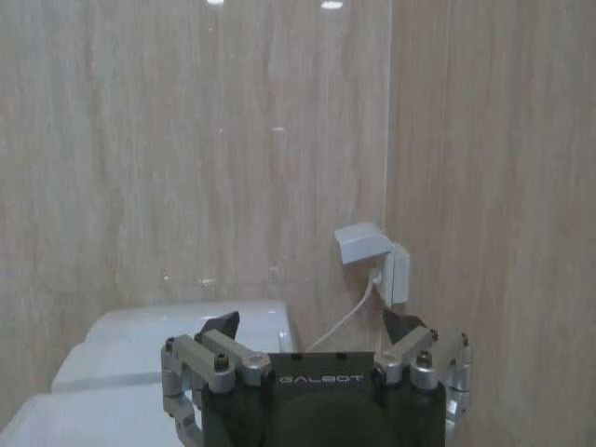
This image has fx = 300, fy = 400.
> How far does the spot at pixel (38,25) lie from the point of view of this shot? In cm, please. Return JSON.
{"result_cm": 66.7}
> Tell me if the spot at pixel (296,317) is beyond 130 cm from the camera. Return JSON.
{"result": false}
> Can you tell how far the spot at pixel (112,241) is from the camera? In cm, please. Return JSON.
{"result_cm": 73.3}
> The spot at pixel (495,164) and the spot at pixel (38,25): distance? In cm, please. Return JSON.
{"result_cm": 91.8}
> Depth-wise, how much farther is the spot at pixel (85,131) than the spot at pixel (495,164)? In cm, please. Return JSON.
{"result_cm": 29.4}
